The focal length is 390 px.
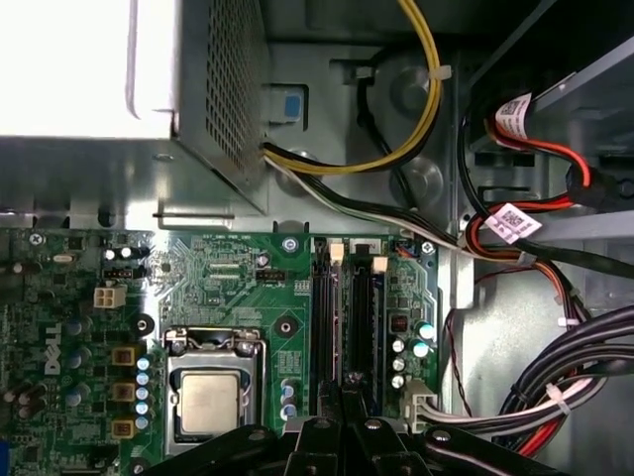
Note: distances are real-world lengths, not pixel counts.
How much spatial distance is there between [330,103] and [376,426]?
17.1 centimetres

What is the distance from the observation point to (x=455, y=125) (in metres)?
0.218

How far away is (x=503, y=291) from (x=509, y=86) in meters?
0.120

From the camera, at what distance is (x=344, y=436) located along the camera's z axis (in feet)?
0.358

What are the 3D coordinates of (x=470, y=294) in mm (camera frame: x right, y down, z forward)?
(84, 28, 214)

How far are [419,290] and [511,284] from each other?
61 millimetres

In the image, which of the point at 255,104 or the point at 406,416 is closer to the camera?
the point at 255,104

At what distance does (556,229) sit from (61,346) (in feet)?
0.763

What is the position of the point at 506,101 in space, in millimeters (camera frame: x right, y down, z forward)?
(77, -57, 158)

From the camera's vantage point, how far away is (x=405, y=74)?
22.2cm

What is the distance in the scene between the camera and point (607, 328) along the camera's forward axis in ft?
0.484

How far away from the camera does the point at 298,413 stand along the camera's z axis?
8.04 inches

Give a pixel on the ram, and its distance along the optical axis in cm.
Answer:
[364,316], 19.9 cm

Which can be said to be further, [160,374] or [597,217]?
[160,374]

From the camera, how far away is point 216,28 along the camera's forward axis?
9.2 centimetres

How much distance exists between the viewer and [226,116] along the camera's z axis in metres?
0.107

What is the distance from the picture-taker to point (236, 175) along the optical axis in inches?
4.83

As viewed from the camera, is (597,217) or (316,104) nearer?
(597,217)
